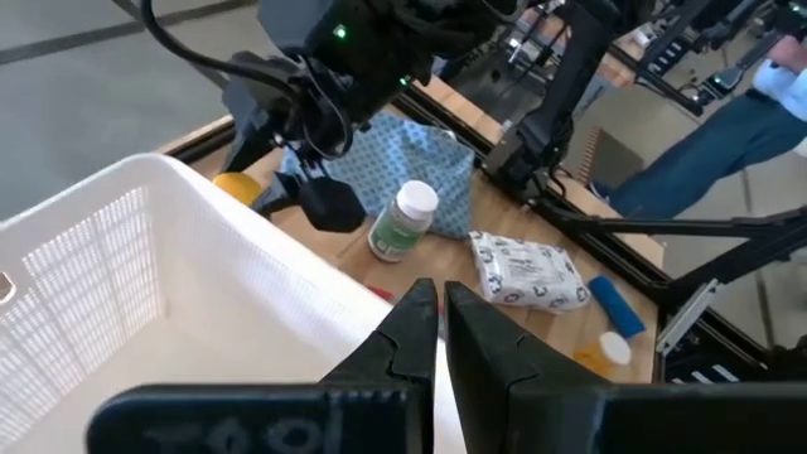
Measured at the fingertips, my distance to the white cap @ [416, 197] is 15.7 in.
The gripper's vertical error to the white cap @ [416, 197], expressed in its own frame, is 3.1 in down.
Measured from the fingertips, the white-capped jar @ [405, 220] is 15.6 in away.
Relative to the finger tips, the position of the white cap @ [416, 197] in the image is higher.
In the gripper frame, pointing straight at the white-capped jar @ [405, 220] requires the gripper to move down.
